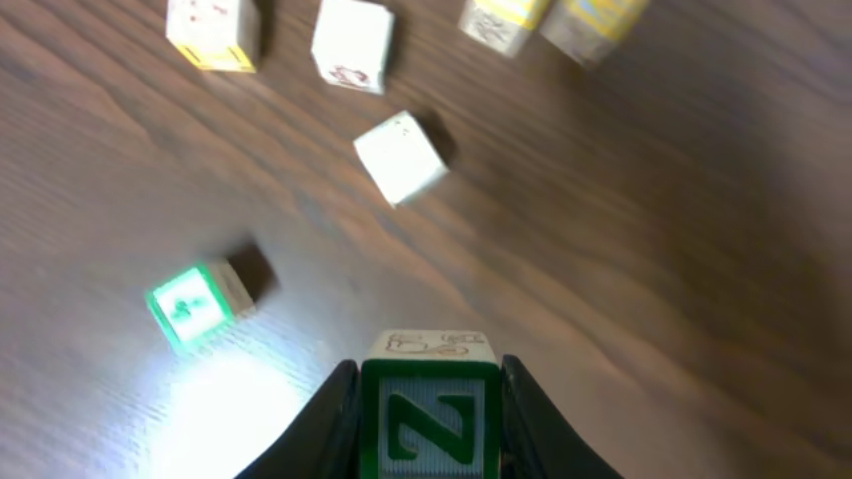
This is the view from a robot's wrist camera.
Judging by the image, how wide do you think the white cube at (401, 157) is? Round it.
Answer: ~3 centimetres
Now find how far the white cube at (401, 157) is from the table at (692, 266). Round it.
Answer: ~17 centimetres
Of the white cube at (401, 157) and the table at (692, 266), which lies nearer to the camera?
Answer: the white cube
